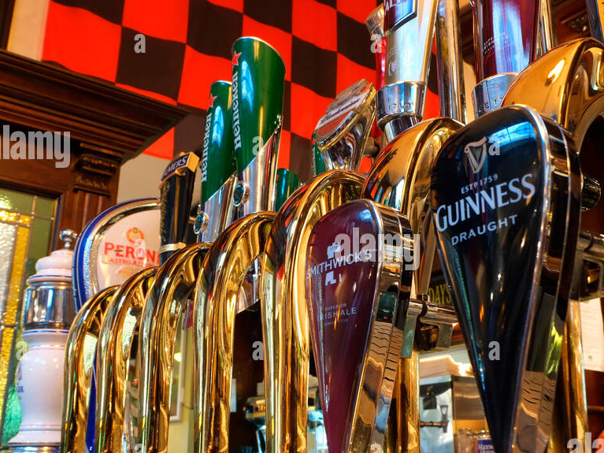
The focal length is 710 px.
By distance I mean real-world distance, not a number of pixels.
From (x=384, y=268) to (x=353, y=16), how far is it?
11.9 feet

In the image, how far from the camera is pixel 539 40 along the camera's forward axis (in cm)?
39

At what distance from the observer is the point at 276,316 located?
1.34 feet

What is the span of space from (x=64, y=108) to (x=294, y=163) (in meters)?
1.26

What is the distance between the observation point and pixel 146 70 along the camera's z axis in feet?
9.69

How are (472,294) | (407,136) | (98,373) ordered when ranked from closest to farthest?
(472,294) < (407,136) < (98,373)

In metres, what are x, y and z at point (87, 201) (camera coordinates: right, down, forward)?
(-0.67, -0.07, 2.35)

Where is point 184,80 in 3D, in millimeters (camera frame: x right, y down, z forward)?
(-471, -590, 3035)

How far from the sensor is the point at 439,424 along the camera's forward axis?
219 centimetres

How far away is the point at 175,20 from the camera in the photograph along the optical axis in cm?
311

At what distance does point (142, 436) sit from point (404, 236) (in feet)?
1.07

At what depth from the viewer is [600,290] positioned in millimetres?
271

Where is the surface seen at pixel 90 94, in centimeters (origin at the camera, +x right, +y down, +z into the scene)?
(-62, -39, 222)

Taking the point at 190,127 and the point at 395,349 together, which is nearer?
the point at 395,349

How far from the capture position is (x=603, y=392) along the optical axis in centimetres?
288

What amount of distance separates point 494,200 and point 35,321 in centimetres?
101

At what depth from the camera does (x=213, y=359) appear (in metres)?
0.47

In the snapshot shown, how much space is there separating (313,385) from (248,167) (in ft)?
4.12

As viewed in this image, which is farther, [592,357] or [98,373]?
[592,357]

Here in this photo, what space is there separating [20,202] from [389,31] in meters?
2.07

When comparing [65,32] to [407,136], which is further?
[65,32]

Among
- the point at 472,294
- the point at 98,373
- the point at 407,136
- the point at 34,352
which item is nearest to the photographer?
the point at 472,294

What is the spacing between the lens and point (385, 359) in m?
0.29
